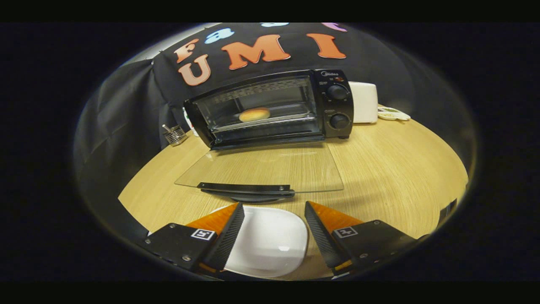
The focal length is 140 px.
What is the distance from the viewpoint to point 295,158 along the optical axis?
285 mm

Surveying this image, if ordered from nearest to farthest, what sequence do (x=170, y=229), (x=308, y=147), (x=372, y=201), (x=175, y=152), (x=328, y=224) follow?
(x=170, y=229), (x=328, y=224), (x=372, y=201), (x=308, y=147), (x=175, y=152)

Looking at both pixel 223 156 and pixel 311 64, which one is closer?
pixel 223 156

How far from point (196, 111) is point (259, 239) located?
32.4cm

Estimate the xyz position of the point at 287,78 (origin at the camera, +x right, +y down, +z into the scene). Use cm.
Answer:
(2.6, -17.1, 22.0)

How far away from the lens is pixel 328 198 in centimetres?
18.2

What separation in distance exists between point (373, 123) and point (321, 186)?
1.123 feet

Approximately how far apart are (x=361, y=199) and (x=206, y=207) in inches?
10.01

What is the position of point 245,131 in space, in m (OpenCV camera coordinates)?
(-0.067, -0.071, 0.322)

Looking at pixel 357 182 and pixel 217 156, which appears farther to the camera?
pixel 217 156

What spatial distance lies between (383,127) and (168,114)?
1.54 metres

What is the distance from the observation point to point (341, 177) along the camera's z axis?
210 millimetres

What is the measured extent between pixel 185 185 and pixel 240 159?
157mm

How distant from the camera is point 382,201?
146mm

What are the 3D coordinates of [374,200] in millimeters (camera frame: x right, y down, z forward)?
(147, 71, 153)

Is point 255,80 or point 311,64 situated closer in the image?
point 255,80

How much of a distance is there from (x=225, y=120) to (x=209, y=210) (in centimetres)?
30.1

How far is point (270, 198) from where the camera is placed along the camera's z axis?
0.17 m

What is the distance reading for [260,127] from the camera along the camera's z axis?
305 mm

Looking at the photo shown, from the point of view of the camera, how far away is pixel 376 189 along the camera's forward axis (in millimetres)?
166

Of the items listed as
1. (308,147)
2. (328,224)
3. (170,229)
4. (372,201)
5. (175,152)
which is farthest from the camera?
(175,152)

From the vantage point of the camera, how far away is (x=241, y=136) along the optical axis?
0.34 metres

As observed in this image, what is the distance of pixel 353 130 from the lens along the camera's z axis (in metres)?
0.33
